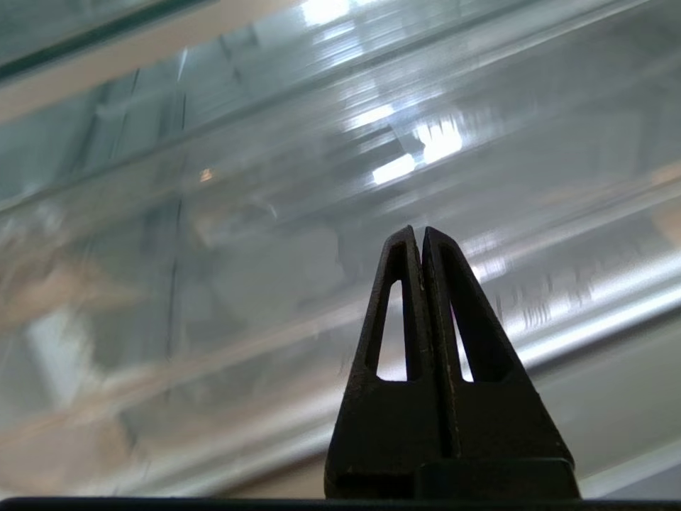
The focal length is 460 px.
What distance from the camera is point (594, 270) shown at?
0.743 ft

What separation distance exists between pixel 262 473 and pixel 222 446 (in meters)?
0.03

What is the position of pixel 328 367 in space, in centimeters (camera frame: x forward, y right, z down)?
(23.6, -0.6, 5.7)

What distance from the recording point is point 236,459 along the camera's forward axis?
0.26 metres

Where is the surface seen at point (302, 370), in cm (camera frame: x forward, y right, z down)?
(23.8, -1.9, 5.9)

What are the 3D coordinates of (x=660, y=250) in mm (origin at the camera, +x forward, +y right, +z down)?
(225, 167, -2)

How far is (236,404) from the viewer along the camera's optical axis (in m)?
0.24

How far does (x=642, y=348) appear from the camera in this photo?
9.43 inches

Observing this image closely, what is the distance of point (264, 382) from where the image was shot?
241 mm

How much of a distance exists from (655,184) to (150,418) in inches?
11.66

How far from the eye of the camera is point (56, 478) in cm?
24.3

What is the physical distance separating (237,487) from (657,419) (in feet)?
0.73

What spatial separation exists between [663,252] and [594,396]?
0.08 meters

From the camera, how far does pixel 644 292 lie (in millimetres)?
234

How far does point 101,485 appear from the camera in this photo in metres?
0.24

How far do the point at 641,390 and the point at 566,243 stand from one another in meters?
0.09

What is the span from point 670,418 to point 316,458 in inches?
7.29

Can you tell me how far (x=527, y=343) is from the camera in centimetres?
24.0
